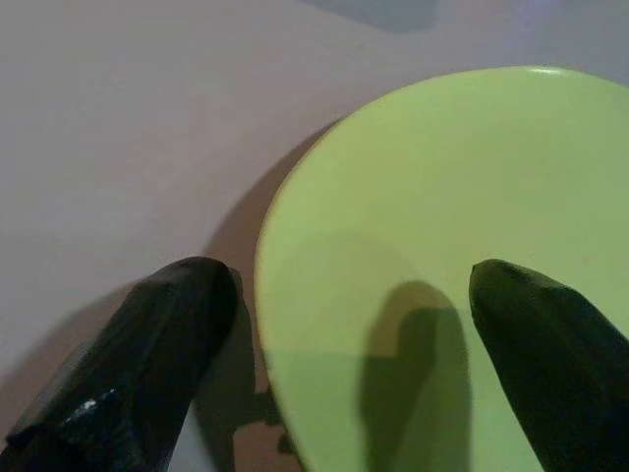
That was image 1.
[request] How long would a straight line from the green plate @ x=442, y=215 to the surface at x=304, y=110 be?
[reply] 59 millimetres
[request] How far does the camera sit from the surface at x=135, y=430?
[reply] 61 millimetres
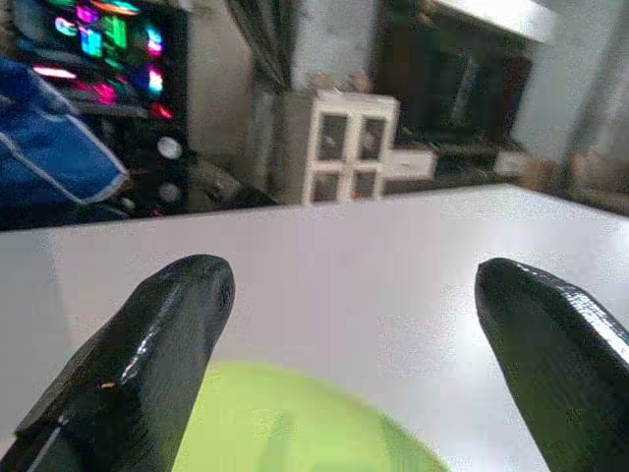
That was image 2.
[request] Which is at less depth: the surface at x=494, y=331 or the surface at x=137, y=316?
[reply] The surface at x=137, y=316
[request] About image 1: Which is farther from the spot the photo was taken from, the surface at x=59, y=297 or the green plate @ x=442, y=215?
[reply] The green plate @ x=442, y=215
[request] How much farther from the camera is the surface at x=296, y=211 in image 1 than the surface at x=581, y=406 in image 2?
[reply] 36 millimetres
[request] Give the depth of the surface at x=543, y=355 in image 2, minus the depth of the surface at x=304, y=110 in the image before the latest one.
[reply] -61 millimetres
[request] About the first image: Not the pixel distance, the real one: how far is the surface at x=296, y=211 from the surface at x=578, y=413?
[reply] 70 millimetres
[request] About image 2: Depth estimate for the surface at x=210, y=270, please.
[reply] 91 millimetres
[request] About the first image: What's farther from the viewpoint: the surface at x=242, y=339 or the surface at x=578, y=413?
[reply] The surface at x=242, y=339
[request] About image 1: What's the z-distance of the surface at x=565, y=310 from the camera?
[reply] 72 millimetres
